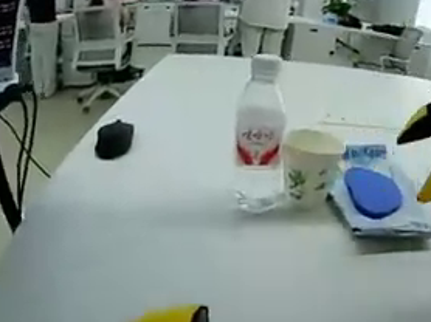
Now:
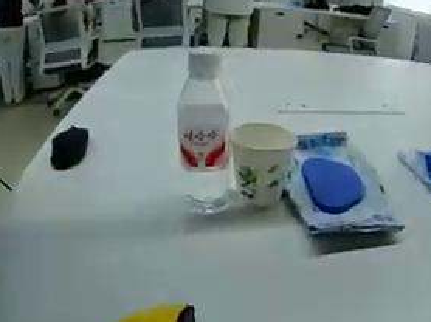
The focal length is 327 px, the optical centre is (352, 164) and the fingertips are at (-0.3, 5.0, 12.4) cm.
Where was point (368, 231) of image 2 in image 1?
[407, 235]
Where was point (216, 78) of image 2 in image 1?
[275, 83]
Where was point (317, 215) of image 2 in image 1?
[359, 219]
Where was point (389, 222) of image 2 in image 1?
[426, 228]
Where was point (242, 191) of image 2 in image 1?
[290, 192]
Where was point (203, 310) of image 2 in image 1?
[237, 302]
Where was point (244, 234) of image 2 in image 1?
[287, 232]
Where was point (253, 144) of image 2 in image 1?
[307, 148]
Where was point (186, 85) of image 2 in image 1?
[247, 88]
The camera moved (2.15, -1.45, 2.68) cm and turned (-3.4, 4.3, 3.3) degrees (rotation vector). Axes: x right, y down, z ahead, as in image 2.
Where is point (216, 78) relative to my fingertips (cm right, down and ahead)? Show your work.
Same point in image 1: (275, 83)
Lens distortion: too large to triangulate
Depth ≈ 28.1 cm
Right of the camera ≈ -12.8 cm
Down from the camera ≈ -8.1 cm
From the fingertips = (right, down, depth) − fingertips = (-12.8, -8.1, 28.1) − (-0.3, 5.0, 12.4) = (-12.5, -13.1, 15.7) cm
Between the fingers? no
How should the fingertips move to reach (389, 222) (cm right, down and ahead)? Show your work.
Same point in image 1: (426, 228)
Lens distortion: too large to triangulate
Depth ≈ 35.8 cm
Right of the camera = (x − centre x) × depth / focal length = (389 − 352) × 35.8 / 327 = 4.1 cm
Down from the camera = (y − centre y) × depth / focal length = (222 − 164) × 35.8 / 327 = 6.3 cm
From the fingertips = (right, down, depth) − fingertips = (4.1, 6.3, 35.8) − (-0.3, 5.0, 12.4) = (4.4, 1.3, 23.4) cm
Between the fingers? no
